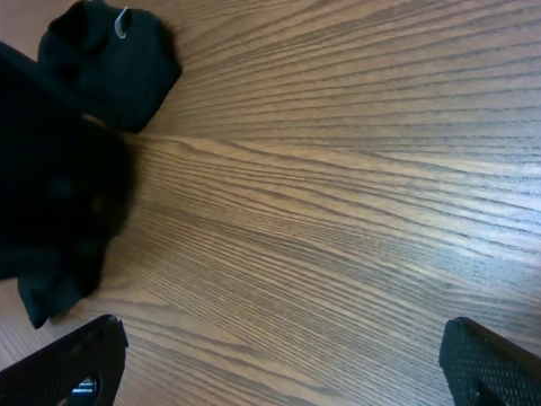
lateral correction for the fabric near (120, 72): Left
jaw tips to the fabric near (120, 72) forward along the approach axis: 37.9cm
